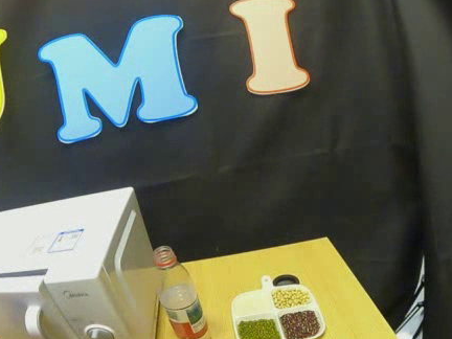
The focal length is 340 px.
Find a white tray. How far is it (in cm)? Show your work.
Position in the image: (252, 304)
Edges: (232, 319), (317, 303)
Size in pixels = √((317 - 232)² + (319 - 303)²) = 86 px
True size ≈ 15.7 cm
Depth = focal length × true size / size in pixels = 340 × 15.7 / 86 = 62.1 cm
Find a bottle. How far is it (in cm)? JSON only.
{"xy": [178, 297], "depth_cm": 48.7}
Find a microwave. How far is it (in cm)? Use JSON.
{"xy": [43, 273], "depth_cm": 39.0}
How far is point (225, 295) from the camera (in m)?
0.663
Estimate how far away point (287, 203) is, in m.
0.861
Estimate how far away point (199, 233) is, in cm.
86.1
